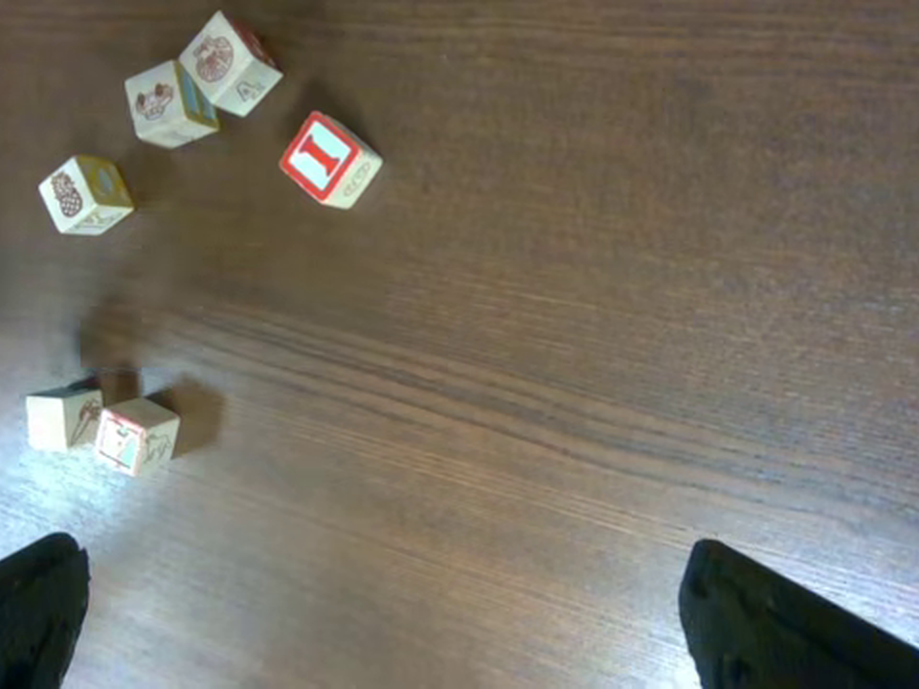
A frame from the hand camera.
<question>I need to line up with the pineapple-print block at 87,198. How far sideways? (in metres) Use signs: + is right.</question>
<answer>-0.156</answer>
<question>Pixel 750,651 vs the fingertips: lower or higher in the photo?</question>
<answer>lower</answer>
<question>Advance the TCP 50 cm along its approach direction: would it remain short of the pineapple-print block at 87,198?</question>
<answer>no</answer>
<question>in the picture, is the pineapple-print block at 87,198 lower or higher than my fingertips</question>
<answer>higher</answer>
